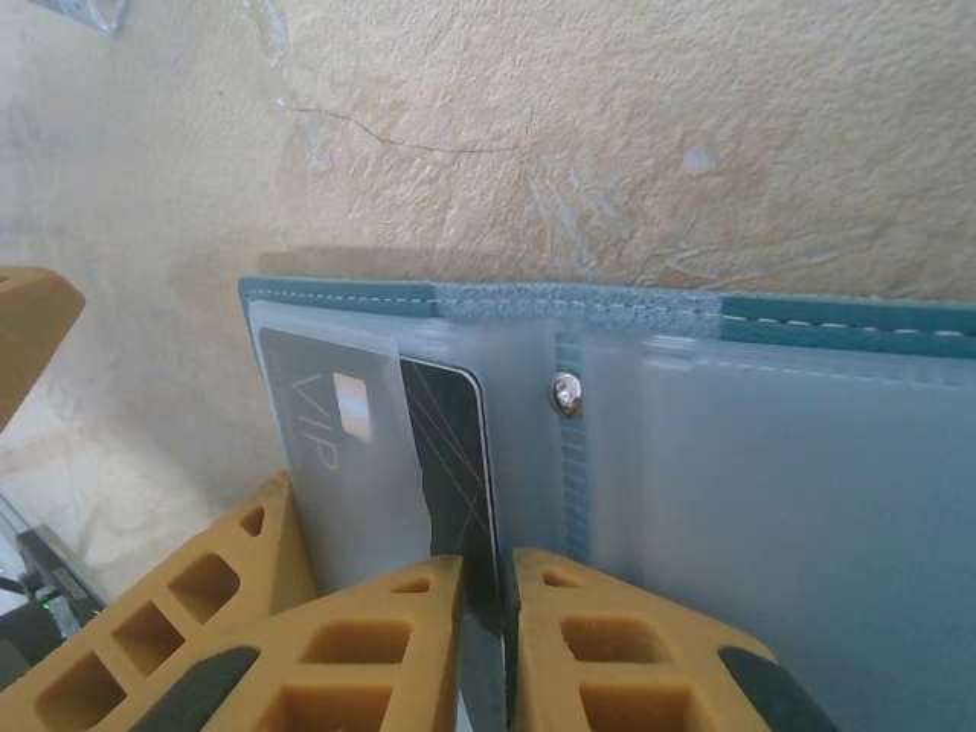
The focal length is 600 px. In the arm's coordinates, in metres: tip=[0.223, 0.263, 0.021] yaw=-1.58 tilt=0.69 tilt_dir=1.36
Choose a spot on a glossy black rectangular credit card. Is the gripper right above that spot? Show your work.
Glossy black rectangular credit card: pixel (450, 443)
Where the gripper would land: (494, 574)
Error right in the image ≈ -0.008 m
Error up in the image ≈ 0.020 m
Image right, in the arm's axes = (cos(yaw), sin(yaw)) = (cos(-1.58), sin(-1.58)) = (-0.009, -1.000)
Image up, in the arm's axes = (-sin(yaw), cos(yaw)) = (1.000, -0.009)
Move = error right × image right + error up × image up = -0.008 × (-0.009, -1.000) + 0.020 × (1.000, -0.009) = (0.020, 0.008) m
Goal = tip + move = (0.223, 0.263) + (0.020, 0.008) = (0.243, 0.271) m
Length of the move = √(0.020² + 0.008²) = 0.022 m
Lined up (within 0.02 m)? 0.022 ≥ 0.02, so no
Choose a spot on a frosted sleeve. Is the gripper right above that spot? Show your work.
Frosted sleeve: pixel (328, 458)
Where the gripper would land: (494, 574)
Error right in the image ≈ -0.043 m
Error up in the image ≈ 0.006 m
Image right, in the arm's axes = (cos(yaw), sin(yaw)) = (cos(-1.58), sin(-1.58)) = (-0.009, -1.000)
Image up, in the arm's axes = (-sin(yaw), cos(yaw)) = (1.000, -0.009)
Move = error right × image right + error up × image up = -0.043 × (-0.009, -1.000) + 0.006 × (1.000, -0.009) = (0.006, 0.043) m
Goal = tip + move = (0.223, 0.263) + (0.006, 0.043) = (0.229, 0.306) m
Length of the move = √(0.006² + 0.043²) = 0.043 m
Lined up (within 0.02 m)? 0.043 ≥ 0.02, so no
